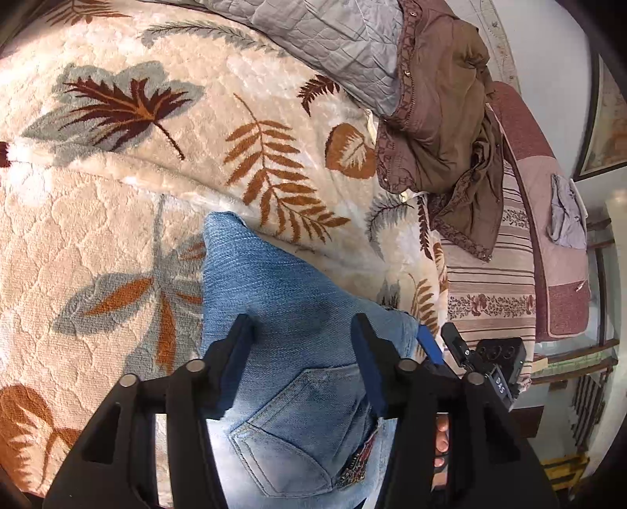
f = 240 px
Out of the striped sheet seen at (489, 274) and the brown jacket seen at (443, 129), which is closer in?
the brown jacket

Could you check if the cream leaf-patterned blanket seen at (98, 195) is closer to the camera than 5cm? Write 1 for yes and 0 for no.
0

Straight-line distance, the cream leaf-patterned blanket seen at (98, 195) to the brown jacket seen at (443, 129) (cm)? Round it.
approximately 45cm

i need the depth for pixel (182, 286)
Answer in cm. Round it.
approximately 15cm

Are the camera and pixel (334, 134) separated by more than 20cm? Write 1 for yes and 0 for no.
1

